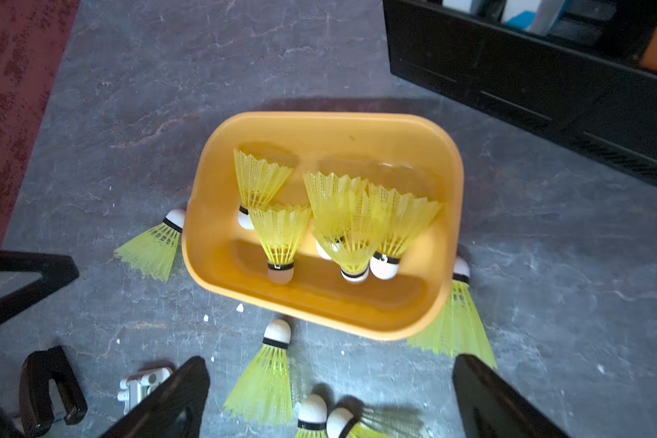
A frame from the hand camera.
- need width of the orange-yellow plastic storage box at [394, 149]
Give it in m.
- The orange-yellow plastic storage box at [394, 149]: about 0.165 m.
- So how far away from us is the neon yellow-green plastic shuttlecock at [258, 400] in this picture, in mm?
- Close to 226 mm.
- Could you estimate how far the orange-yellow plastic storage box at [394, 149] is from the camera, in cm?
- Its depth is about 24.7 cm.
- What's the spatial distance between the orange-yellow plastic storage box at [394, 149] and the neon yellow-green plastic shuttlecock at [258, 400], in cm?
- Estimated: 24.4 cm.
